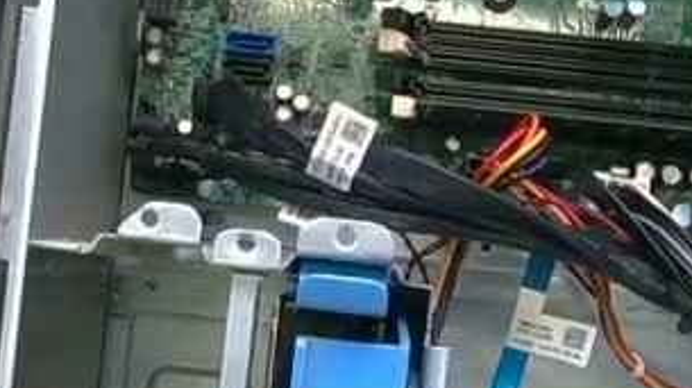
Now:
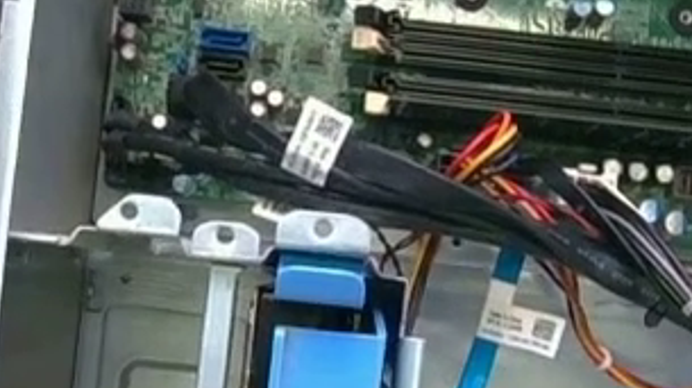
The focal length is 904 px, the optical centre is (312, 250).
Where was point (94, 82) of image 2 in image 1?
[120, 87]
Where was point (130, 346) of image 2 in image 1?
[156, 351]
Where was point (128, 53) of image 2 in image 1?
[153, 58]
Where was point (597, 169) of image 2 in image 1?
[629, 172]
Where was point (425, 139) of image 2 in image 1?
[453, 143]
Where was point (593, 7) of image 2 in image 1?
[625, 8]
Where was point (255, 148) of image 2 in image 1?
[279, 153]
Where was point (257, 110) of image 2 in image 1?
[282, 114]
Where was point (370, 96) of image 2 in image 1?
[397, 100]
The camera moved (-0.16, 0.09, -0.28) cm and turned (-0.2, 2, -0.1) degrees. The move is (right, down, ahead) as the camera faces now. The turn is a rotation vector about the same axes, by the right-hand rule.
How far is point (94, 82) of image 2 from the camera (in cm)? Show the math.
Same point in image 1: (120, 87)
Lens distortion: small
Corrected for the turn = (120, 87) rotated by (0.2, -2, 0.1) degrees = (87, 82)
Parallax in x = 87 - 94 = -7 px, too small to triangulate
Depth ≈ 28.7 cm
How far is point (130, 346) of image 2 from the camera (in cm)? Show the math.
Same point in image 1: (156, 351)
Lens distortion: small
Corrected for the turn = (156, 351) rotated by (0.2, -2, 0.1) degrees = (123, 348)
Parallax in x = 123 - 130 = -7 px, too small to triangulate
Depth ≈ 32.1 cm
